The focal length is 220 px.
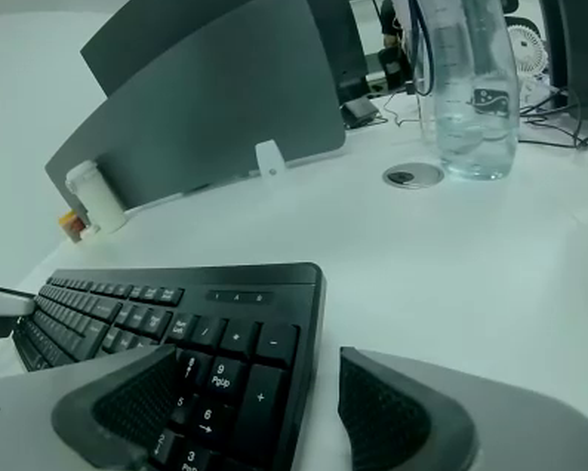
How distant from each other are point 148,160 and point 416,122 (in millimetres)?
534

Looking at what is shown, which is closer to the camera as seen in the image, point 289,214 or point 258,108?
point 289,214

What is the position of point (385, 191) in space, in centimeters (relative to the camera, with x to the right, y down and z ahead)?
(9.7, -4.5, 23.2)

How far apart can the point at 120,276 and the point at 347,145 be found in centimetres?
38.9

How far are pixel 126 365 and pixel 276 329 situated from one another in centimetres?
6.9

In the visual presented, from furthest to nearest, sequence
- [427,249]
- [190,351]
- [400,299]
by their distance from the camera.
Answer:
[427,249] → [400,299] → [190,351]

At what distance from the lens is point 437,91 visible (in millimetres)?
183

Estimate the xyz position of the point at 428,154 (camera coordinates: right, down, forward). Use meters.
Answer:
(0.178, -0.103, 0.271)

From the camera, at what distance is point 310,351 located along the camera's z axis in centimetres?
9.8

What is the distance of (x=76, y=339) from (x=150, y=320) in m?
0.08

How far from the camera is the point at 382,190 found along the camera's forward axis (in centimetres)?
23.5

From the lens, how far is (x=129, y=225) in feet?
1.34

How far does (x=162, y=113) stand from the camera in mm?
315

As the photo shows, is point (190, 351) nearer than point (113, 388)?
No

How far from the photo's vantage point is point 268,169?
0.35 metres

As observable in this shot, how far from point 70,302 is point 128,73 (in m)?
0.55

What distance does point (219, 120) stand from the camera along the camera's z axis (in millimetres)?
319

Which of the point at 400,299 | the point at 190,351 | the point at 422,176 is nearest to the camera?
the point at 190,351

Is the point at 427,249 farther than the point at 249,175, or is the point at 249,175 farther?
the point at 249,175

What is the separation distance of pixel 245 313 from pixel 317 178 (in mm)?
236

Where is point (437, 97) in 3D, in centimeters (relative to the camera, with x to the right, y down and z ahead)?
(14.5, -13.3, 18.8)

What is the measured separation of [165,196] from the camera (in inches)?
16.84

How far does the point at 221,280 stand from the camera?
0.403 feet
